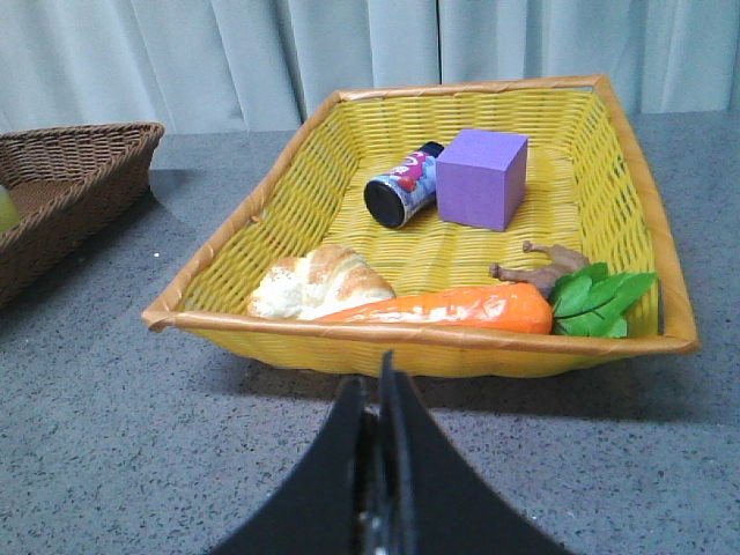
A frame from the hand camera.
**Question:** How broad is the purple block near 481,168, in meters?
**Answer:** Looks like 0.077 meters.

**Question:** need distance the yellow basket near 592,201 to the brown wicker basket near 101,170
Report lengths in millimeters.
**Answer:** Straight line: 437 millimeters.

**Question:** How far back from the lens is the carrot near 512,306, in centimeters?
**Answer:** 29.9 centimeters, roughly.

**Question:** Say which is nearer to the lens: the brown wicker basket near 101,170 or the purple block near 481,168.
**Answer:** Going with the purple block.

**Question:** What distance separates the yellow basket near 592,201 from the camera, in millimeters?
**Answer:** Maybe 452 millimeters.

